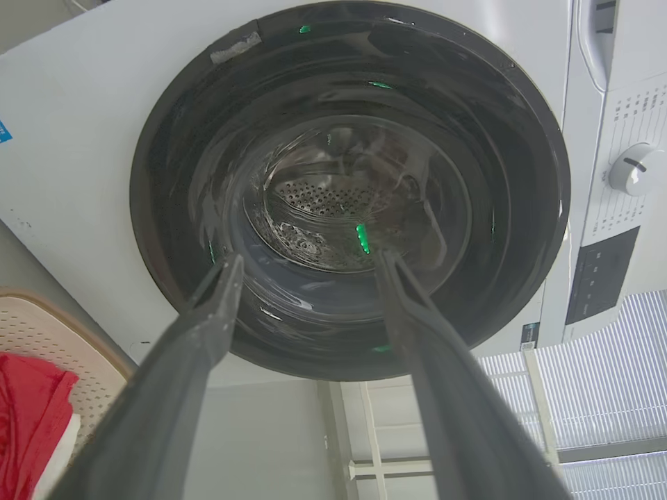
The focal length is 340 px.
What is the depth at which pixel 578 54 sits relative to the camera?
0.346 m

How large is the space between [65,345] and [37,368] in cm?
6.2

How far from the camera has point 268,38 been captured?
0.958 feet

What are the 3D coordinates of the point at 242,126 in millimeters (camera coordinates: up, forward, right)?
(127, 340, -93)

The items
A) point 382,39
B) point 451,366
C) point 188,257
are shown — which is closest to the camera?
point 451,366

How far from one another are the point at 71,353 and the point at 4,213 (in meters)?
0.226

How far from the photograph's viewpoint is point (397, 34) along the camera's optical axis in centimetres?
28.9

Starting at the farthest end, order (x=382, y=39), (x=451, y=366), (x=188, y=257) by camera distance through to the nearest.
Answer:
(x=188, y=257), (x=382, y=39), (x=451, y=366)

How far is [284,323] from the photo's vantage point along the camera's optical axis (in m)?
0.520

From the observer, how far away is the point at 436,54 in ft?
0.977

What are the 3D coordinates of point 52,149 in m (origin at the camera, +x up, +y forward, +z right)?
(0.122, 0.387, -0.342)

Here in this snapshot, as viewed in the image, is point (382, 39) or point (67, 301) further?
point (67, 301)

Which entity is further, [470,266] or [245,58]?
[470,266]

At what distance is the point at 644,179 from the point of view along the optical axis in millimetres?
421

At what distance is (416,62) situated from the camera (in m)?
0.304

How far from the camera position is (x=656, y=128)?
15.84 inches

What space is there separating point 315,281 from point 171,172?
272mm

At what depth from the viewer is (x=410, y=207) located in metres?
0.455

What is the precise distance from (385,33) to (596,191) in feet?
1.142

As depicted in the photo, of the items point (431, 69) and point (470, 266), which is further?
point (470, 266)

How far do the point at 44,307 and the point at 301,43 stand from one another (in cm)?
40.5

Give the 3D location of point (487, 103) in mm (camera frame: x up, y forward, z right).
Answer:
(143, 331, 150)

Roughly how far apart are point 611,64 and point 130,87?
513 millimetres
